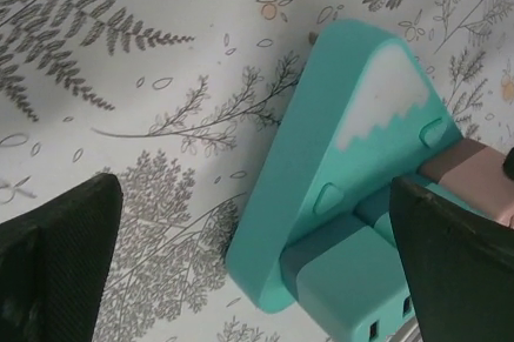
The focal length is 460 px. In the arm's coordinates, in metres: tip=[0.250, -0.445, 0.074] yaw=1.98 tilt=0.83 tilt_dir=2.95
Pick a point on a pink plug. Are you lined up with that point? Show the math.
Pink plug: pixel (484, 179)
Where the gripper would land, going straight down: (179, 144)
Gap right in the image ≈ 0.123 m
Gap up in the image ≈ -0.020 m
Image right, in the arm's axes = (cos(yaw), sin(yaw)) = (cos(1.98), sin(1.98)) = (-0.398, 0.917)
Image up, in the arm's axes = (-sin(yaw), cos(yaw)) = (-0.917, -0.398)
Move = gap right × image right + gap up × image up = 0.123 × (-0.398, 0.917) + (-0.020) × (-0.917, -0.398) = (-0.031, 0.121) m
New position = tip + move = (0.250, -0.445) + (-0.031, 0.121) = (0.219, -0.324) m
Distance to move = √((-0.031)² + 0.121²) = 0.125 m
Lined up (within 0.02 m)? 0.125 ≥ 0.02, so no
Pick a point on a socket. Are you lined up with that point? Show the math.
Socket: pixel (348, 149)
Where the gripper would land, going straight down: (179, 144)
Gap right in the image ≈ 0.056 m
Gap up in the image ≈ -0.001 m
Image right, in the arm's axes = (cos(yaw), sin(yaw)) = (cos(1.98), sin(1.98)) = (-0.398, 0.917)
Image up, in the arm's axes = (-sin(yaw), cos(yaw)) = (-0.917, -0.398)
Move = gap right × image right + gap up × image up = 0.056 × (-0.398, 0.917) + (-0.001) × (-0.917, -0.398) = (-0.021, 0.052) m
New position = tip + move = (0.250, -0.445) + (-0.021, 0.052) = (0.229, -0.393) m
Distance to move = √((-0.021)² + 0.052²) = 0.056 m
Lined up (within 0.02 m)? 0.056 ≥ 0.02, so no
